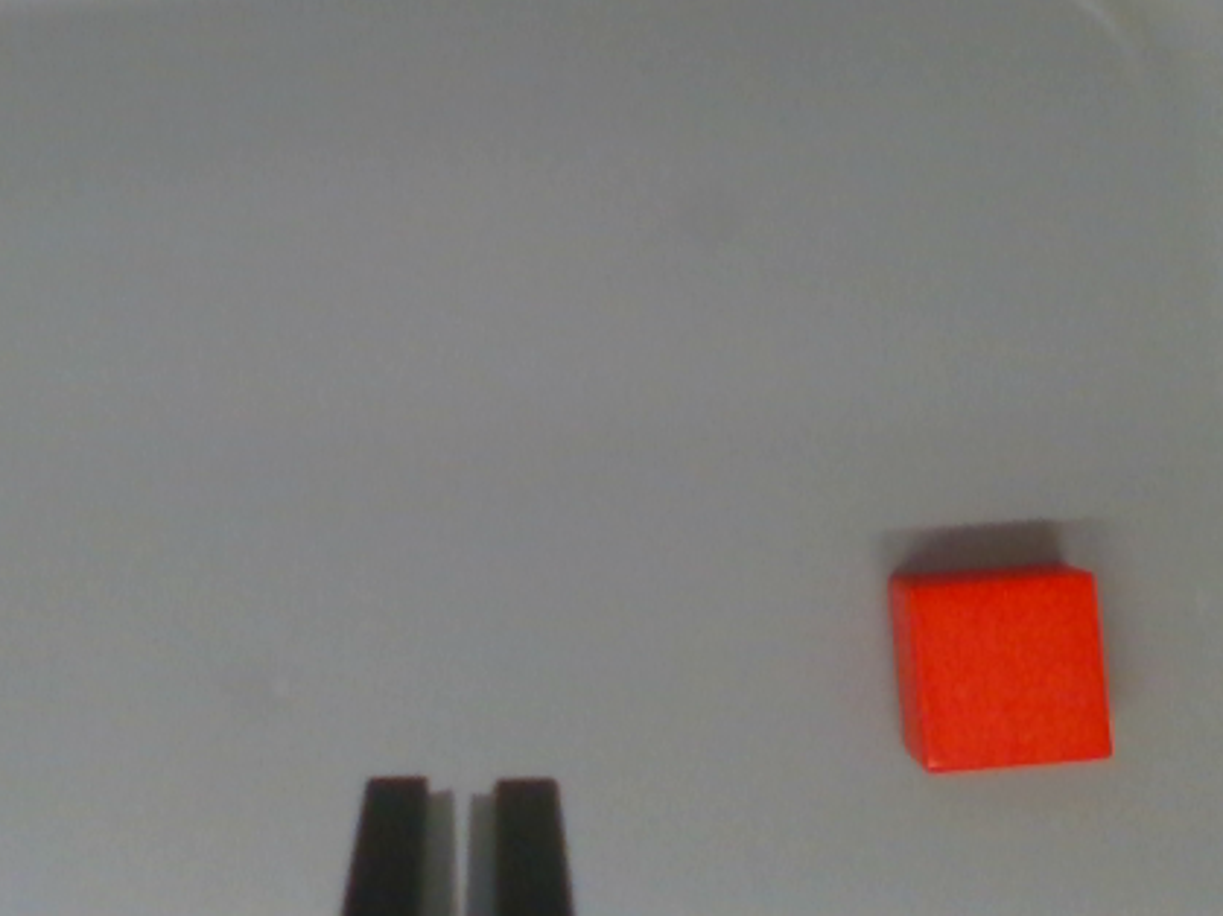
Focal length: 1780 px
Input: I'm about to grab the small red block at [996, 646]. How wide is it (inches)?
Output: ~1.8 inches.
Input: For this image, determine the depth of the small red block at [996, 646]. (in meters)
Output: ~0.423 meters.
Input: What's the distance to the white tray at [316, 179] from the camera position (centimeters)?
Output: ~45.0 centimeters.
